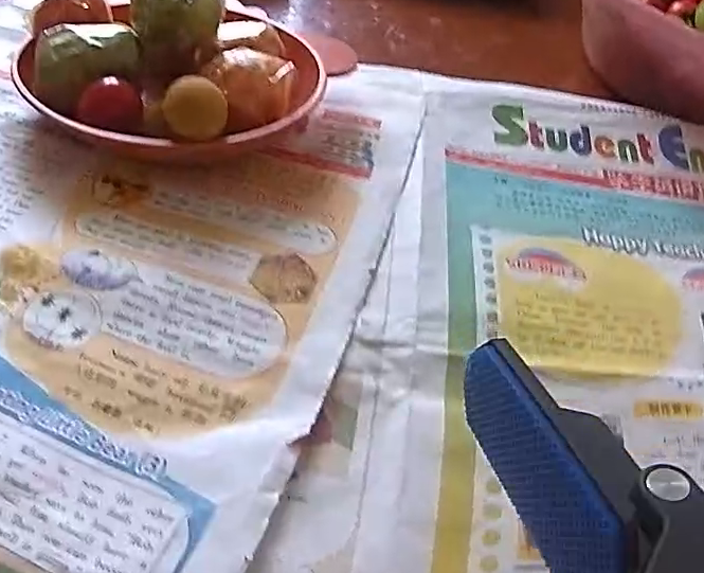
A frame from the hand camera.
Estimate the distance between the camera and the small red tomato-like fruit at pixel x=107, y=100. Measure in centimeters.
25.1 centimeters.
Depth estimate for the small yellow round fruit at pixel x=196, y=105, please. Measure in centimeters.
24.1 centimeters.
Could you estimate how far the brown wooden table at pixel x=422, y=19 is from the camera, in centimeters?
41.7 centimeters.
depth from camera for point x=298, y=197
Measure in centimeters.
27.1 centimeters.
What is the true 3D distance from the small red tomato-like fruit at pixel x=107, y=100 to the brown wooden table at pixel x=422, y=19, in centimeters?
24.9 centimeters.
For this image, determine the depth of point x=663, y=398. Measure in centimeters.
22.4 centimeters.
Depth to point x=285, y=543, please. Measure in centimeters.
17.4 centimeters.
